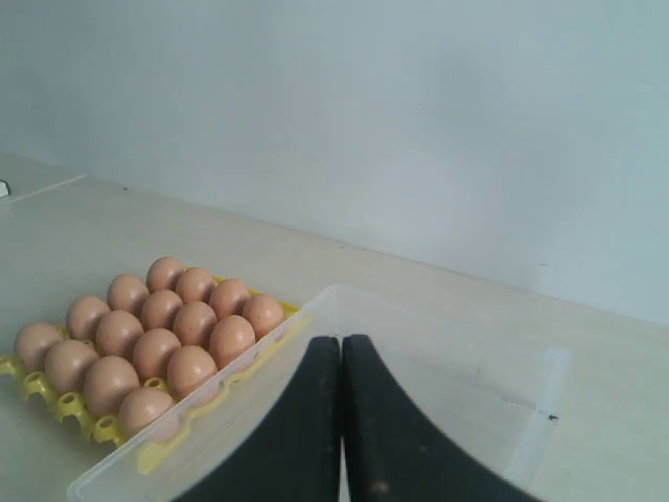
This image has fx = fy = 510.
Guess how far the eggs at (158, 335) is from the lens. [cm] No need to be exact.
About 46 centimetres.

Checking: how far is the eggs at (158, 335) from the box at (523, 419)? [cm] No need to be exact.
About 34 centimetres.

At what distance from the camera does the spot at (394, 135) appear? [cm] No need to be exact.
About 66 centimetres.

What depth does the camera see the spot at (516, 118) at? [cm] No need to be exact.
About 58 centimetres.

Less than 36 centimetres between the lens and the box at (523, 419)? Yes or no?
No.

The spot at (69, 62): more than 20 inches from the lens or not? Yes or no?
Yes.

